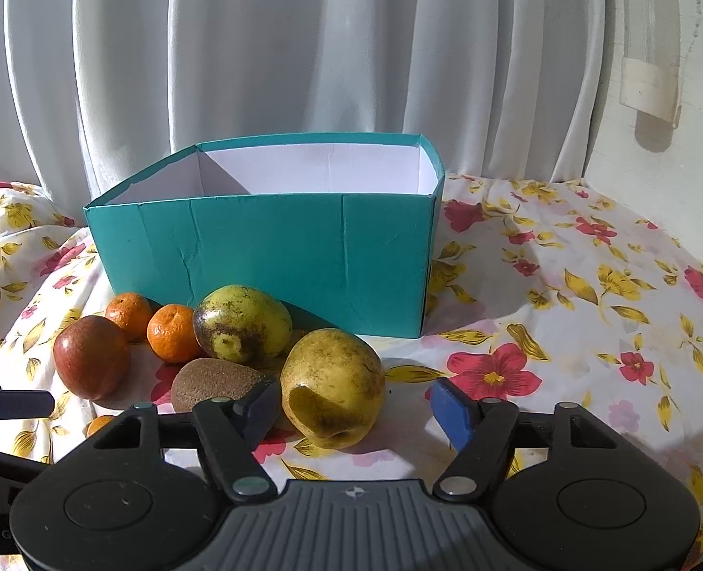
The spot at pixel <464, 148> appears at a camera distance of 52.4 cm.
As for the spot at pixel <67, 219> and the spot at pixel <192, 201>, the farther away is the spot at pixel <67, 219>.
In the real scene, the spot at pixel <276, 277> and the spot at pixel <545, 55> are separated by 56.3 cm, point to point.
